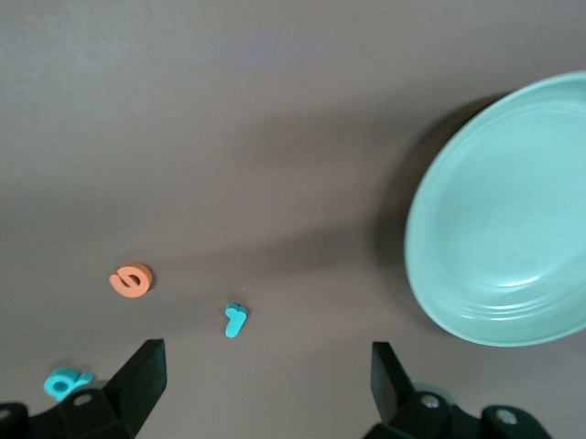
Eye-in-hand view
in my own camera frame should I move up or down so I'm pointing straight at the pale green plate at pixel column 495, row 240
Up.
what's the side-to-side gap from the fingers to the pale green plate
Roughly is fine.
Right: 16 cm.
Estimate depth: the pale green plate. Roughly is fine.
26 cm.
